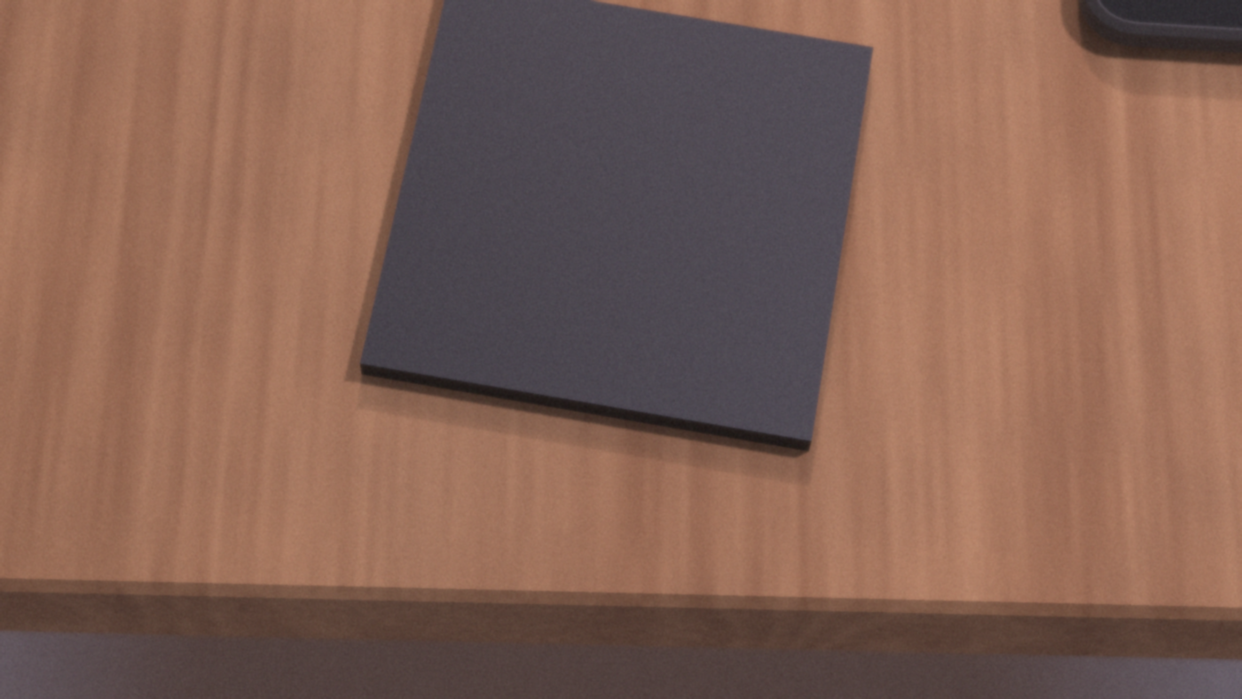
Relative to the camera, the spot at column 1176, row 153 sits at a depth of 56 cm.
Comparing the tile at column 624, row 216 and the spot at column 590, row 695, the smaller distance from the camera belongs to the tile at column 624, row 216.
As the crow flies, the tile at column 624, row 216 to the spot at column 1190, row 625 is 14 cm.
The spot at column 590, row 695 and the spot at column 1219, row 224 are 88 cm apart.
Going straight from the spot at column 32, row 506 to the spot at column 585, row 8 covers 15 cm.
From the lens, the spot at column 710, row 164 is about 55 cm away.
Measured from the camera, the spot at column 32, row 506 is 52 cm away.
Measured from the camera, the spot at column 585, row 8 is 56 cm away.
